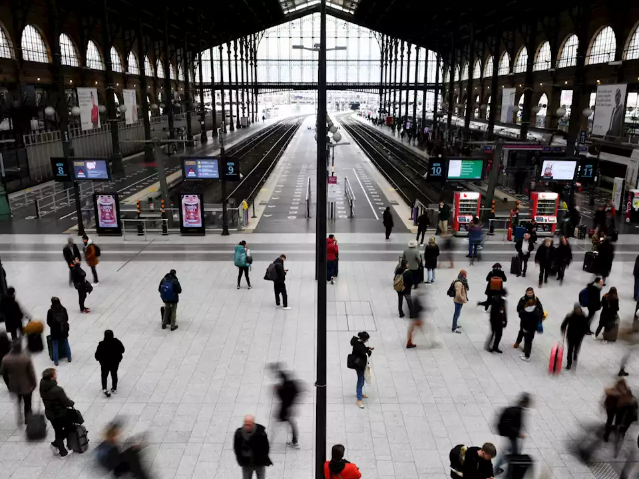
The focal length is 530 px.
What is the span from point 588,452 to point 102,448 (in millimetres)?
6355

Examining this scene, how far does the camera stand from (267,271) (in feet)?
40.5

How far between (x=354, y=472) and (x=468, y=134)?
3937 centimetres

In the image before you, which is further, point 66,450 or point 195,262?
point 195,262

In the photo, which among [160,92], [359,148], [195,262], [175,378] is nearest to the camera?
[175,378]

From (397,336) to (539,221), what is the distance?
37.6ft

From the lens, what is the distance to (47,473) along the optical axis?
6.93 metres

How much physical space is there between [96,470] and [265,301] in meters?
6.66

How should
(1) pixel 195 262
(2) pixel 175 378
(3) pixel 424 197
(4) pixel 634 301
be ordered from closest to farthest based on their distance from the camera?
(2) pixel 175 378, (4) pixel 634 301, (1) pixel 195 262, (3) pixel 424 197

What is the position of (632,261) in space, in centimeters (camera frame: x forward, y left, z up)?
(1683, -992, -70)

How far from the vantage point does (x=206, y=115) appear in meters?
67.2

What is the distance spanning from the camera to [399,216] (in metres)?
23.7

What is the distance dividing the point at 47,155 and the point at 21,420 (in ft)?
94.1

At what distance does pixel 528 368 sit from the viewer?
9.84 meters

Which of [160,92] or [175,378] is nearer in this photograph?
[175,378]

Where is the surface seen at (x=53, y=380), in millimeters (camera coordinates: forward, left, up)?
(6981, 3489, -1846)

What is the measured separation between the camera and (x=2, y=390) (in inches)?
353

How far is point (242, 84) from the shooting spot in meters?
73.9

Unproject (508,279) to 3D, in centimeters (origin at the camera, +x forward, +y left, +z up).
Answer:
(1490, -529, -111)

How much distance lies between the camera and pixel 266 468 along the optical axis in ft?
23.3

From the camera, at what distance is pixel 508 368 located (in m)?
9.83

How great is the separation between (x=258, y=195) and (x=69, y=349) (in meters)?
19.3
